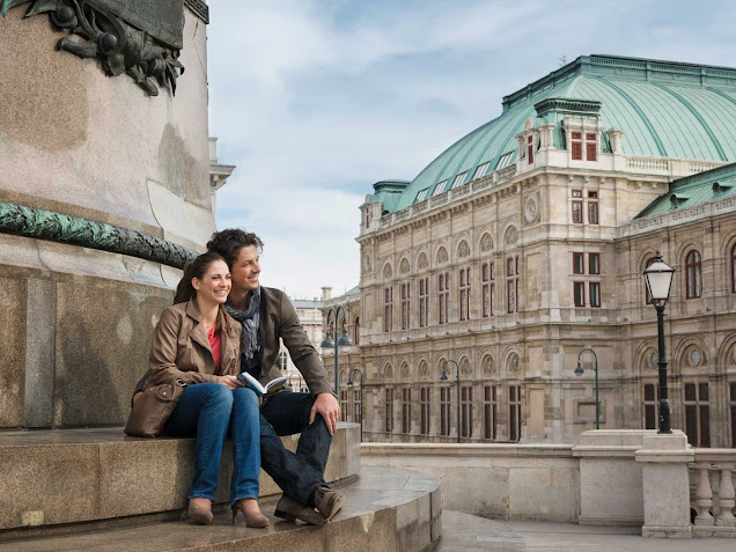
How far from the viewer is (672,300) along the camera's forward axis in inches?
1677

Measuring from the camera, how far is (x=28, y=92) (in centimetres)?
571

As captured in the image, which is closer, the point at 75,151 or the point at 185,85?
the point at 75,151

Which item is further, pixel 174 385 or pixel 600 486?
pixel 600 486

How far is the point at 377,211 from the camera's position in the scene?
65.5 m

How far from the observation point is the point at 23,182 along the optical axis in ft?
18.5

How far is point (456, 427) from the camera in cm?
5389

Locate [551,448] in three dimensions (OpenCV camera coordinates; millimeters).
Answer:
(2298, 2161, 13488)

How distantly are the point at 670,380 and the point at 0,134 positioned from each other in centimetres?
3929

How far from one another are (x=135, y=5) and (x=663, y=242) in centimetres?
3927

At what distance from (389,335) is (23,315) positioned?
58286 millimetres

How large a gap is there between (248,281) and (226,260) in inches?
6.0

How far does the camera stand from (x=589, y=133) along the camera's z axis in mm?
47387

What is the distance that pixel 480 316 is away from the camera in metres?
52.2

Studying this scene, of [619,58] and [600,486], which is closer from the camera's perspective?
[600,486]

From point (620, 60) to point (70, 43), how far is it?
5400cm

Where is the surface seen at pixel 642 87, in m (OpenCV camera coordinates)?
(13.95, -9.58, 54.80)

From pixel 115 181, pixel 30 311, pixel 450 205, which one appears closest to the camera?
pixel 30 311

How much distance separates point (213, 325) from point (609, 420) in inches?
1666

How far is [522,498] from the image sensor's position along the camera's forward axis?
43.9 ft

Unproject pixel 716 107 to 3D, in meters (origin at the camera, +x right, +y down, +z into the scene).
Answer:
(17.33, -8.40, 53.71)

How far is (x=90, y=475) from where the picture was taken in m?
4.33

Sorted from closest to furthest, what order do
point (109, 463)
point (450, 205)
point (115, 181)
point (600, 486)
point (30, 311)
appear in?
point (109, 463)
point (30, 311)
point (115, 181)
point (600, 486)
point (450, 205)
